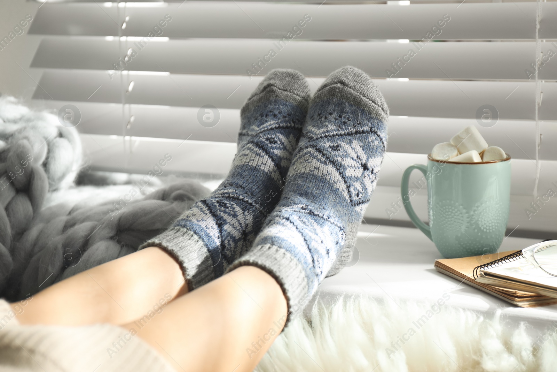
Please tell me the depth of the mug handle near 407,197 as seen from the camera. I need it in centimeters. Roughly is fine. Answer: Roughly 69 centimeters from the viewpoint.
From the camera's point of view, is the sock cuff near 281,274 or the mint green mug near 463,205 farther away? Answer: It would be the mint green mug.
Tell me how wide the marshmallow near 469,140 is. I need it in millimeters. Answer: I'd say 27 millimeters.
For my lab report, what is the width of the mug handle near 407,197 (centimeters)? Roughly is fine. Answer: I'd put it at 3 centimeters.
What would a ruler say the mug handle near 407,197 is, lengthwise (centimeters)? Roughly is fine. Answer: I make the mug handle near 407,197 about 8 centimeters.
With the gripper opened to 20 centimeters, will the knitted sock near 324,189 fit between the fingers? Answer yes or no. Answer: Yes
